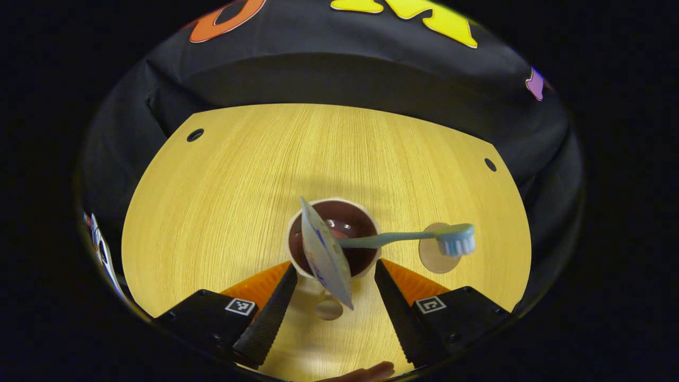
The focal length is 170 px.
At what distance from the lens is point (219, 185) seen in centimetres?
23.5

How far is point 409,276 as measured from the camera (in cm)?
11.0

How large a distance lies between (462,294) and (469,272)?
221 millimetres

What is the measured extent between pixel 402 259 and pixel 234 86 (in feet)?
1.82

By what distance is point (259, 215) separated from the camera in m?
0.22

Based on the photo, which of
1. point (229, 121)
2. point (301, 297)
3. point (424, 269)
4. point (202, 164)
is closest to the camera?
point (301, 297)

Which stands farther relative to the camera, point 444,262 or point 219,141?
point 219,141

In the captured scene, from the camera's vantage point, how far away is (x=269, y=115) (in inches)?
13.44

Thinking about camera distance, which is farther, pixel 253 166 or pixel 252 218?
pixel 253 166

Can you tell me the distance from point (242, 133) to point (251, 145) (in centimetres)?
5.9

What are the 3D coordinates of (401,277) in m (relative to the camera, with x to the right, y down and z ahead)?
(0.049, 0.072, 0.109)

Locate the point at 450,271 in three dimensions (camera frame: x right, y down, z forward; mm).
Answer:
(179, 137, 198)

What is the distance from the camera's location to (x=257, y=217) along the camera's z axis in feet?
0.71

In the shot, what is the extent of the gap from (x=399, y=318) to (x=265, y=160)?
30.0 cm

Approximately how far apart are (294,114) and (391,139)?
232 millimetres

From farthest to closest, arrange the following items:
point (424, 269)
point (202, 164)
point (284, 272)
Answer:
point (202, 164), point (424, 269), point (284, 272)

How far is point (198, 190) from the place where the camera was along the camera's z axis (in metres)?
0.23

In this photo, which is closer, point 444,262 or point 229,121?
point 444,262

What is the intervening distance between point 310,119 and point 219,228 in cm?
30.7

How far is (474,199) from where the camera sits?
0.899ft

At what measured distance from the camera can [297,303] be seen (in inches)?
6.53

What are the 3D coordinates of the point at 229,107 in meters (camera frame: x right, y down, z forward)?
(-0.311, -0.287, 0.351)

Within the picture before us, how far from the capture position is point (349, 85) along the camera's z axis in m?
0.31
